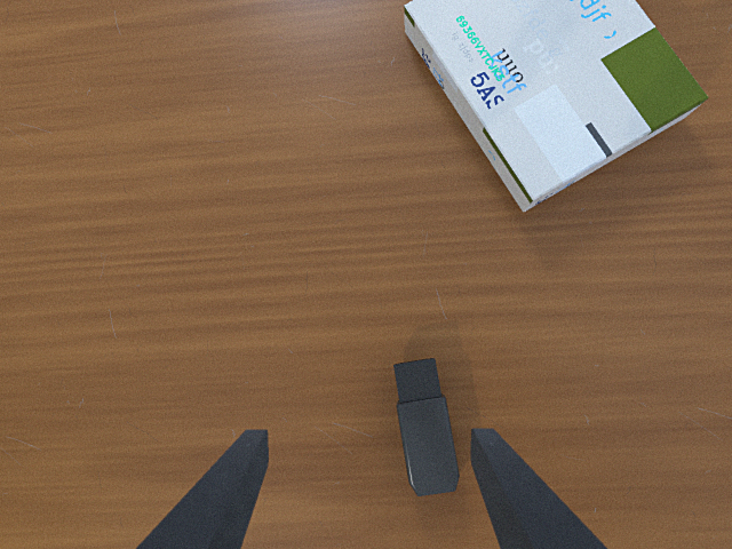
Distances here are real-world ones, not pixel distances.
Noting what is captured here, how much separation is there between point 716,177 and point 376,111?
164 millimetres

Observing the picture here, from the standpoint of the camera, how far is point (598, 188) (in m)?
0.24

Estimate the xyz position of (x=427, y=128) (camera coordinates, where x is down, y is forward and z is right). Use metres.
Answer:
(-0.073, 0.257, 0.030)

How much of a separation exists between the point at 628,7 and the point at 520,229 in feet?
0.36

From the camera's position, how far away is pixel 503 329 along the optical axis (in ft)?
0.79

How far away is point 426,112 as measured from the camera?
258 mm

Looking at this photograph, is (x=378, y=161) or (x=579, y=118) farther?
(x=378, y=161)

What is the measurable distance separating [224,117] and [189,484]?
18.3 cm

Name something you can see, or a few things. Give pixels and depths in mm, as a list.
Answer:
- box [553, 82]: 231 mm
- plug [426, 429]: 221 mm

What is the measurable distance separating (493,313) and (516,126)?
0.281 ft

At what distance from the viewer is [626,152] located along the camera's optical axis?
0.808 feet

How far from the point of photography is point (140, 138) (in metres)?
0.27

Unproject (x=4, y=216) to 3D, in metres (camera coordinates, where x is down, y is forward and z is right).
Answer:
(-0.030, 0.271, -0.190)

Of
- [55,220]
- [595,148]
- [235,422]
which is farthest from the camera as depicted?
[55,220]

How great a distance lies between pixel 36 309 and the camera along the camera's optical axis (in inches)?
10.35

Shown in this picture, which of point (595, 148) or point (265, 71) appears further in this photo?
point (265, 71)

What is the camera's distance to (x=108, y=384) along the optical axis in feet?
0.83

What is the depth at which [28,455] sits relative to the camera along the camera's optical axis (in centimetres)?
25.3
